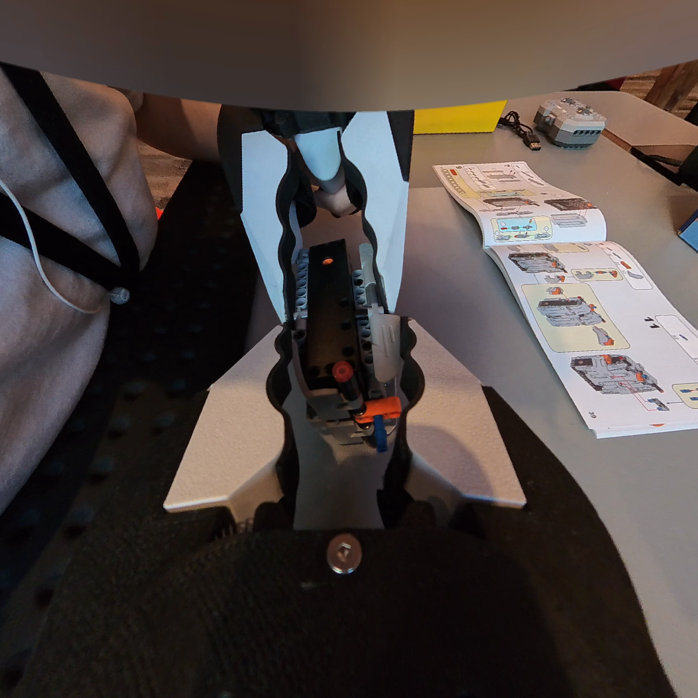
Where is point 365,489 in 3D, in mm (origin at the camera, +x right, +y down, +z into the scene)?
(9, 75, 158)

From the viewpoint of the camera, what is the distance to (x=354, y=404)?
12.6 centimetres

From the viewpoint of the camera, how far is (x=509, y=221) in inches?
11.21

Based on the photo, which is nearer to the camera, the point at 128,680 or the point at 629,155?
the point at 128,680

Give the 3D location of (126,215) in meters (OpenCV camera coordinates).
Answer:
(-0.148, -0.089, 0.195)

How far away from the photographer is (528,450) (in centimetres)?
7.2

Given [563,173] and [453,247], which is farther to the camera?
[563,173]

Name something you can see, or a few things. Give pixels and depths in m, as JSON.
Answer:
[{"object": "orange connector", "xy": [381, 409], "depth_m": 0.133}, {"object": "open instruction booklet", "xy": [589, 302], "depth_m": 0.237}, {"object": "blue pin", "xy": [381, 434], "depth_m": 0.132}, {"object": "grey battery box", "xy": [566, 120], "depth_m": 0.403}]

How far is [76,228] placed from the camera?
0.535 ft

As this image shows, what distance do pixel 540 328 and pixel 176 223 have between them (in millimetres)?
322

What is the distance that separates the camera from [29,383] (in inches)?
5.38

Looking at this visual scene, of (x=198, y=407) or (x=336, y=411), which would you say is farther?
(x=336, y=411)

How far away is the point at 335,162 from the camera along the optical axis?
6.96 inches

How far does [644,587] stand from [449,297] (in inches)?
7.69

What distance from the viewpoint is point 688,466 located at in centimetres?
16.5

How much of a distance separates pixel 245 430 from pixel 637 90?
16.503 ft

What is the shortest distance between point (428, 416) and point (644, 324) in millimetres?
253

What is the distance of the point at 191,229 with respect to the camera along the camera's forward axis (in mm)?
262
